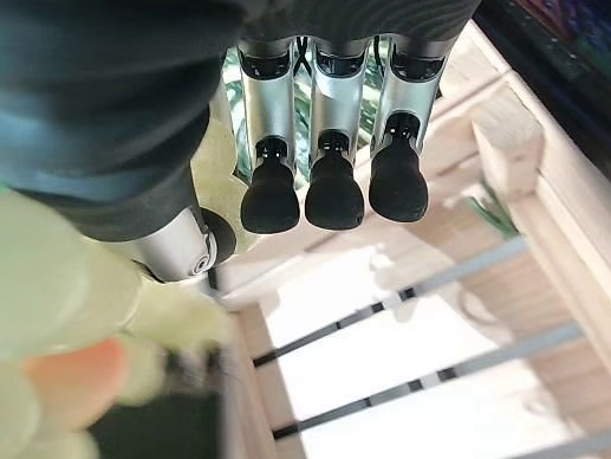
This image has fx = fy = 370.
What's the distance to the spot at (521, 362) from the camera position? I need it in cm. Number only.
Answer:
29.2
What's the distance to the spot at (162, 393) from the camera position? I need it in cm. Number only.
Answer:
10.9
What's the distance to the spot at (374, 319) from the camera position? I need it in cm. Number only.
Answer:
34.7
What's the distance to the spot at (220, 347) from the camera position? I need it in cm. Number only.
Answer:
12.8
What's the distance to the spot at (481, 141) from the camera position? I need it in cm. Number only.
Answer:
21.2
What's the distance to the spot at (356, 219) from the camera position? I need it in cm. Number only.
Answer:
12.5
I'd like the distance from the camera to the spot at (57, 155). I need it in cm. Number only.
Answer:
4.8
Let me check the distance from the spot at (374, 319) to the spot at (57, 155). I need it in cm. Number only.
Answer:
32.8
